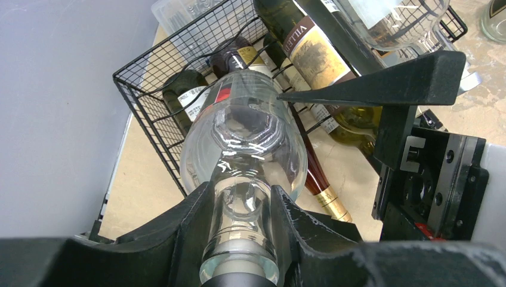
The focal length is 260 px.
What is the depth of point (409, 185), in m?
0.157
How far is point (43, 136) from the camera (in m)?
0.353
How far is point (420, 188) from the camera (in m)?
0.145
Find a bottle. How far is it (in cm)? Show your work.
Pixel: (243, 131)
Edge pixels: (181, 175), (305, 178)
Size in the image = √((305 − 181)² + (178 − 175)²) = 124 px
Actual size ≈ 8.8 cm
Distance = focal length × actual size / size in the image = 260 × 8.8 / 124 = 18.5 cm
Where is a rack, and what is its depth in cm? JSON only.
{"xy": [231, 20], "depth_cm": 34.8}
